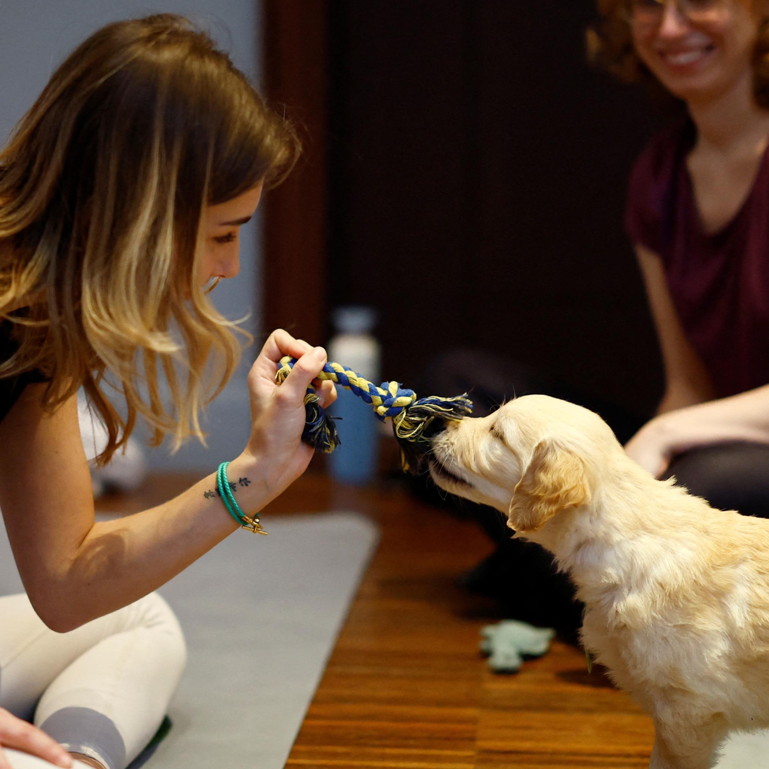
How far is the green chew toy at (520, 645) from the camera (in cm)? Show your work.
Edge pixels: (480, 634), (554, 634)
True size ≈ 12.5 cm
Size in pixels = 554 - 480 = 74 px
Focal length ≈ 1610 px
Depth = focal length × true size / size in pixels = 1610 × 12.5 / 74 = 272.0 cm
